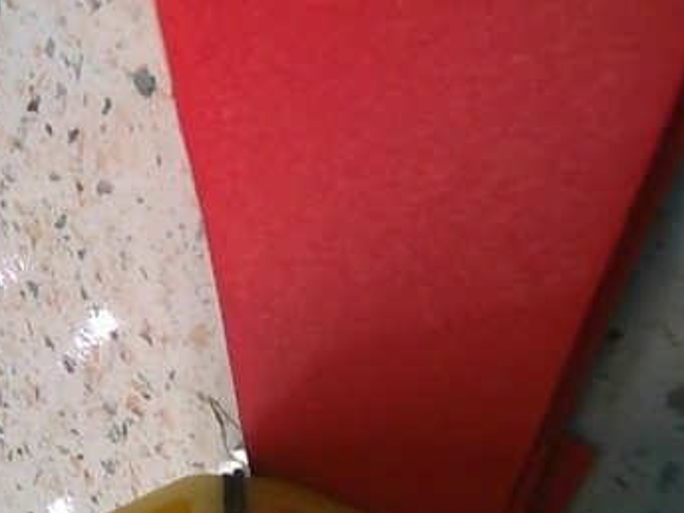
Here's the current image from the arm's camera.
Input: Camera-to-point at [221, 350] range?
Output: about 3.6 inches
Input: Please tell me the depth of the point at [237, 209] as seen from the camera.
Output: about 3.2 inches
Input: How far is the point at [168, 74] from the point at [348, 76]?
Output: about 1.0 inches
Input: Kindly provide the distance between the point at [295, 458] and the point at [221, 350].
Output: about 0.6 inches
